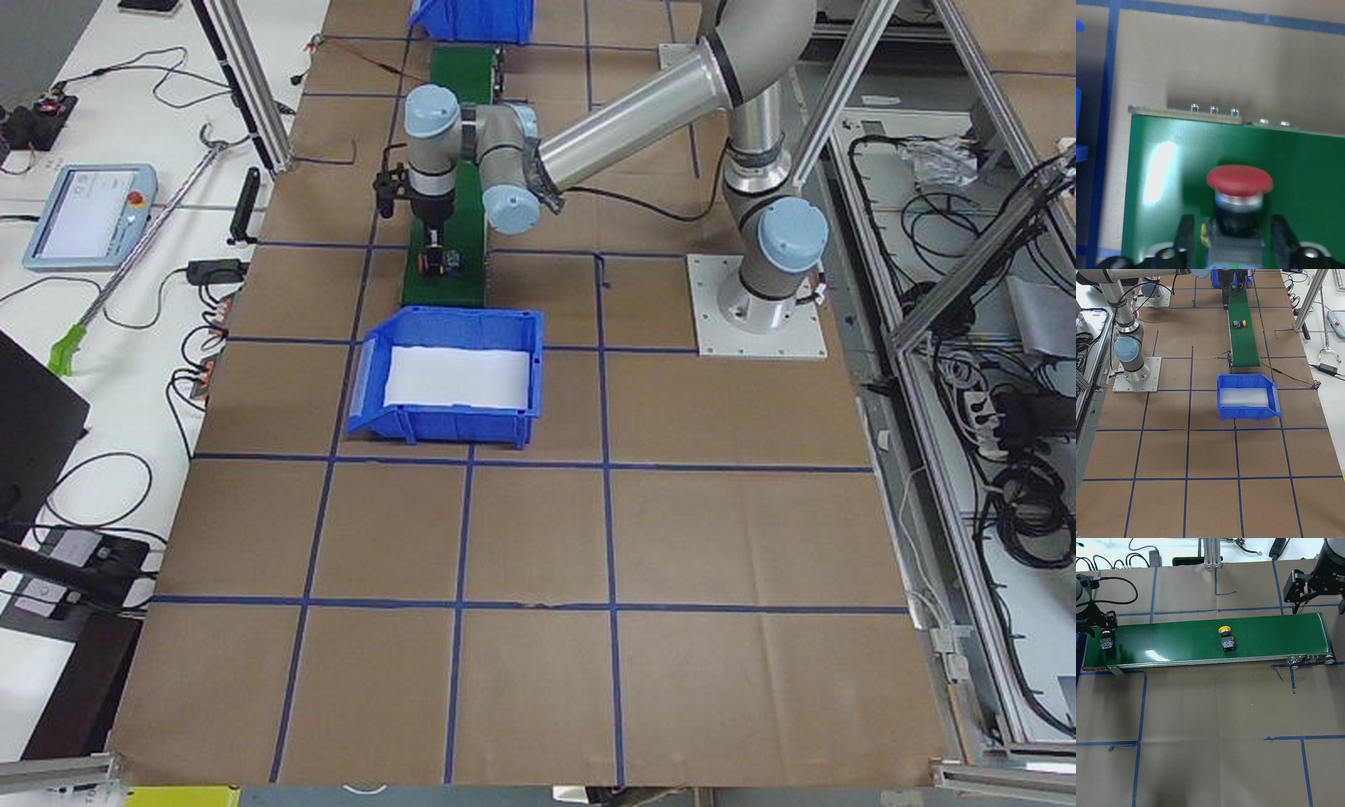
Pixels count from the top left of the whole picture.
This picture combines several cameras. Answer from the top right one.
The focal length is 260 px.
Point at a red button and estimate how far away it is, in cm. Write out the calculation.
Pixel: (1239, 180)
Edge pixels: (1206, 181), (1272, 181)
Apparent size = 1272 − 1206 = 66 px
Real size ≈ 4.3 cm
Depth = focal length × real size / apparent size = 260 × 4.3 / 66 = 16.9 cm
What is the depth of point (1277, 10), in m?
0.239
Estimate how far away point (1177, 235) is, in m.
0.130
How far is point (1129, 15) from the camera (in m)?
0.243
